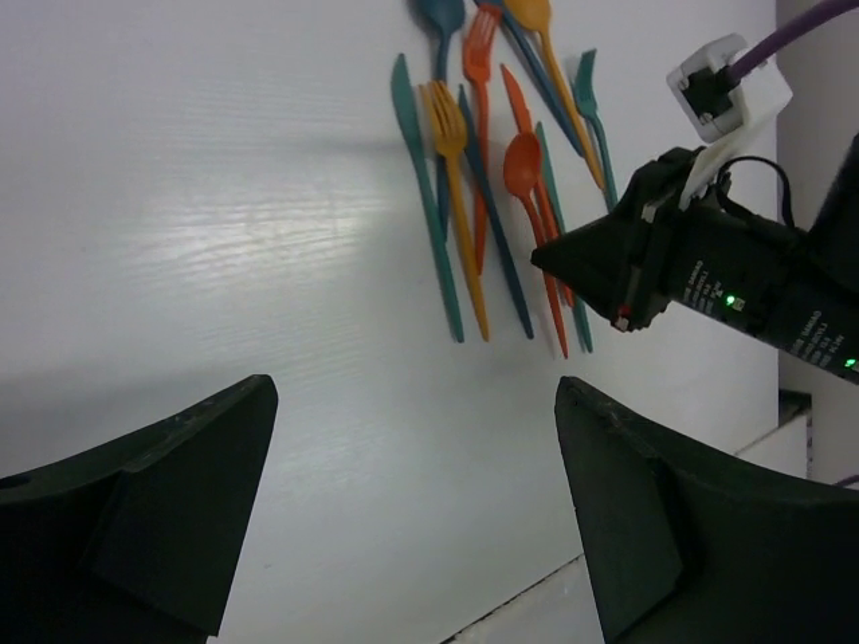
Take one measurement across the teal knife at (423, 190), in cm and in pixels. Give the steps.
Real size ~ 18.0 cm
Edge pixels: (396, 63), (455, 338)
Apparent size = sqrt((455 - 396)**2 + (338 - 63)**2) = 281 px
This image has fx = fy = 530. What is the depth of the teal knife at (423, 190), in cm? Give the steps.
Depth = focal length * real size / apparent size = 530 * 18.0 / 281 = 34.0 cm
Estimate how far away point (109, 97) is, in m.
0.242
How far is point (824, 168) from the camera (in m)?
0.627
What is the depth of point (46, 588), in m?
0.064
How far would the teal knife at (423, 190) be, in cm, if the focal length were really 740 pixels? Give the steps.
Depth = focal length * real size / apparent size = 740 * 18.0 / 281 = 47.4 cm
